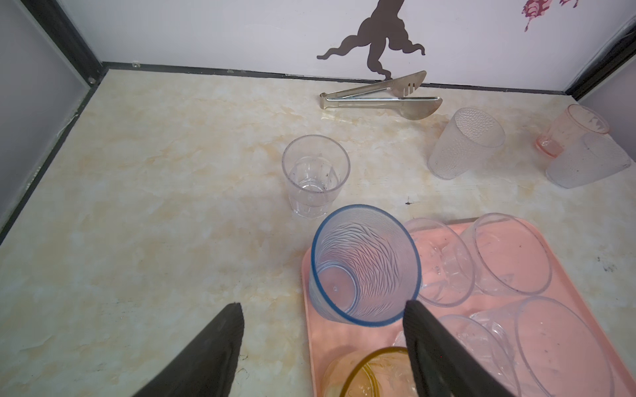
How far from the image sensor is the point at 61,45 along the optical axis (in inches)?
15.58

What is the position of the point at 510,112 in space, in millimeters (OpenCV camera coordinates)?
(448, -169, 525)

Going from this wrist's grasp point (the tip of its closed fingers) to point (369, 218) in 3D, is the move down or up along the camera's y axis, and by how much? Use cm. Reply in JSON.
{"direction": "up", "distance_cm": 2.6}

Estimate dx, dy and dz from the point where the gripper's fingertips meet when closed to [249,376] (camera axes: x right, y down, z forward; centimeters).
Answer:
(-7.5, 13.3, 13.8)

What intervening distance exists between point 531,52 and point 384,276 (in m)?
0.695

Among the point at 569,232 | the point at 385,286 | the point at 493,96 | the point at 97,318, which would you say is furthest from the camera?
the point at 493,96

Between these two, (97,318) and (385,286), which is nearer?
(385,286)

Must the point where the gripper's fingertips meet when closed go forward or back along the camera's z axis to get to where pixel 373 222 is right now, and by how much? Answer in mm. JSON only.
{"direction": "forward", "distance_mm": 104}

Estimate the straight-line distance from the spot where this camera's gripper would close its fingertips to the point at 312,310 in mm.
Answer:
191

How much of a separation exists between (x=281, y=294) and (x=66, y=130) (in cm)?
42.0

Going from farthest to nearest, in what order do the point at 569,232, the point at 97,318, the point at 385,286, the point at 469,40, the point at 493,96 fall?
the point at 493,96, the point at 469,40, the point at 569,232, the point at 97,318, the point at 385,286

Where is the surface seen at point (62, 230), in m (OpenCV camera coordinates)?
(-0.325, 0.049, 0.278)

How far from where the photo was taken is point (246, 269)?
0.283m

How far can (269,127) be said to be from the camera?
40.6 centimetres

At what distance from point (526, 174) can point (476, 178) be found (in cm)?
11.5

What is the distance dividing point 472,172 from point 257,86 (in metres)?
0.448

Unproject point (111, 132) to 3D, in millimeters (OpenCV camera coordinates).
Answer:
(-340, -85, 358)

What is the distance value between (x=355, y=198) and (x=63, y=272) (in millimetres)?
375

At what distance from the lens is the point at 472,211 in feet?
1.217

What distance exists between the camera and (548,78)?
2.004 feet

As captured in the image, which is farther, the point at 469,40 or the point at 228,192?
the point at 469,40

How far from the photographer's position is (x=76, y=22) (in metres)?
0.402

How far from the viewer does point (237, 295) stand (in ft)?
0.876

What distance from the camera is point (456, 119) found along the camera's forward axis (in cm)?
33.7

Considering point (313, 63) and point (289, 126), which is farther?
point (313, 63)

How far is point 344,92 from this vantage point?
442mm

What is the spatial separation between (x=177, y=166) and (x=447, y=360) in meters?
0.388
